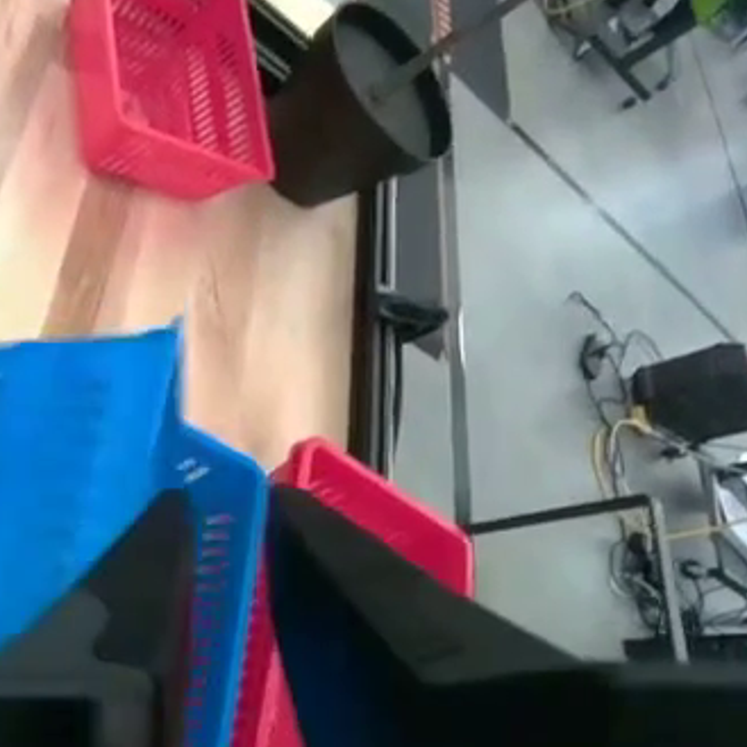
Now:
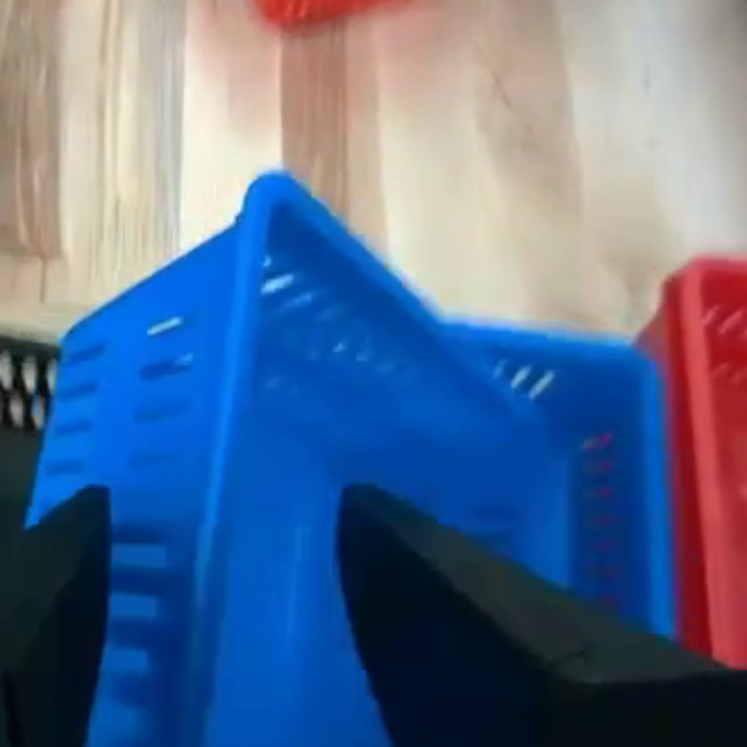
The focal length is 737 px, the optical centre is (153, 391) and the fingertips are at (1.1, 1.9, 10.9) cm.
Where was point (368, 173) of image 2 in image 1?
[118, 302]
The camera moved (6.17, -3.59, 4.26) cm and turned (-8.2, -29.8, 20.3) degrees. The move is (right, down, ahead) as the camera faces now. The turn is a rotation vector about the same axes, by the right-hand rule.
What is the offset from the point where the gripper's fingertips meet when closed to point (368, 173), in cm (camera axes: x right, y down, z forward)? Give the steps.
In image 1: (118, 302)
Lens distortion: small
Without the rotation = (118, 302) rotated by (8.2, 29.8, -20.3) degrees = (470, 122)
Disparity in x = 470 - 368 = 102 px
Pixels from centre = 470 - 153 = 317 px
Depth = (focal length * move right - pixels from centre * move ahead) / disparity = (737 * 6.17 - 317 * 4.26) / 102 = (4547.29 - 1350.42) / 102 = 3196.87 / 102 = 31.3 cm
Right of the camera = (x - centre x) * depth / focal length = (368 - 153) * 31.3 / 737 = 9.1 cm
Down from the camera = (y - centre y) * depth / focal length = (173 - 391) * 31.3 / 737 = -9.3 cm
Offset = (right, down, depth) - fingertips = (9.1, -9.3, 31.3) - (1.1, 1.9, 10.9) = (8.0, -11.2, 20.4) cm
Is that point where the fingertips would close? no
